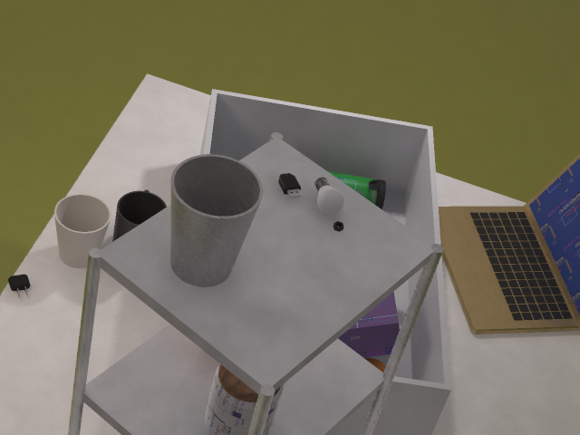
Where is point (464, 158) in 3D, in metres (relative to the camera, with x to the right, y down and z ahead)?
(0.476, -0.162, 3.503)

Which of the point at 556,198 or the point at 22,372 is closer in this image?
the point at 22,372

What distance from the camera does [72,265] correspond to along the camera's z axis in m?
2.122

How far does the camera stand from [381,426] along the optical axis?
1.932 metres

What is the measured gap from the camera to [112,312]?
2075mm

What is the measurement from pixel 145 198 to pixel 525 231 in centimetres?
72.3

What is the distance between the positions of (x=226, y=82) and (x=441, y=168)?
2.097 feet

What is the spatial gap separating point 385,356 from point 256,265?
873 millimetres

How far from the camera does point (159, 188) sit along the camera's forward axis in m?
2.300

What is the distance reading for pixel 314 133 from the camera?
2.308 metres

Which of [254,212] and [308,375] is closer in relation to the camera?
[254,212]

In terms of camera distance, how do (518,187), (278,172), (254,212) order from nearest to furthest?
(254,212) → (278,172) → (518,187)

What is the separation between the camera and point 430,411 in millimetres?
1903

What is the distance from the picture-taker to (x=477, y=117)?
3644 millimetres

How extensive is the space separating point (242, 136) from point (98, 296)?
16.65 inches

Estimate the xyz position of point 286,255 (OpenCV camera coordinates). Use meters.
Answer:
(-0.003, 0.038, 1.299)

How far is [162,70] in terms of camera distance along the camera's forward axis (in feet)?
11.578
